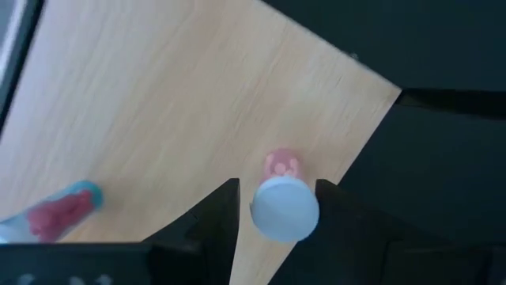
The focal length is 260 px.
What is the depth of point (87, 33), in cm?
14.1
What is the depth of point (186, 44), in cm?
14.2
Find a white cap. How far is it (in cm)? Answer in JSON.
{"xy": [285, 209], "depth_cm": 9.2}
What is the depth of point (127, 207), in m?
0.167
